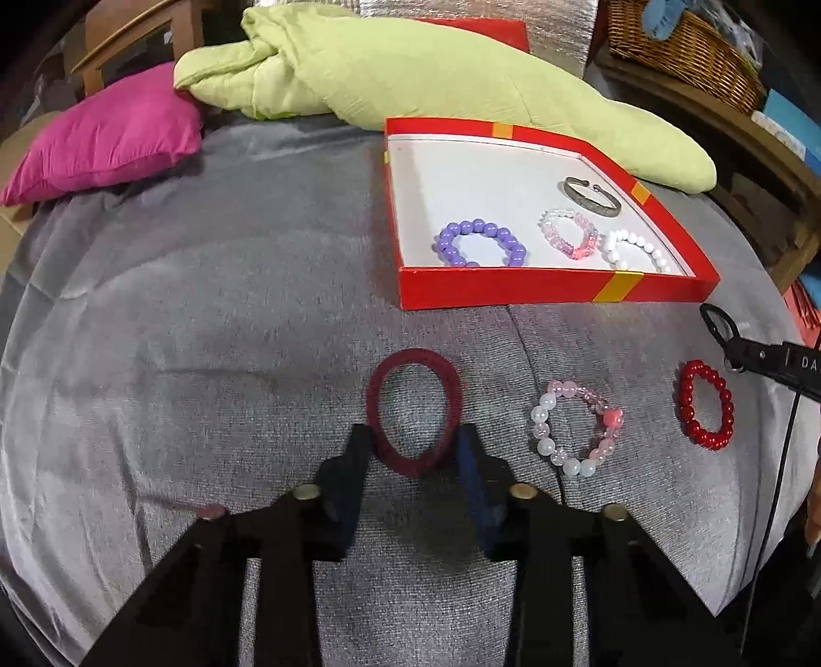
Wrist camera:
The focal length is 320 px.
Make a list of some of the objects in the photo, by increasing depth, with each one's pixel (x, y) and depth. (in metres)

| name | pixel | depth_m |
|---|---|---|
| maroon hair tie | [431, 458] | 0.123 |
| pink white bead bracelet | [612, 418] | 0.126 |
| purple bead bracelet | [517, 252] | 0.183 |
| pink white bead bracelet | [586, 249] | 0.192 |
| white bead bracelet | [611, 238] | 0.196 |
| red white box | [440, 172] | 0.253 |

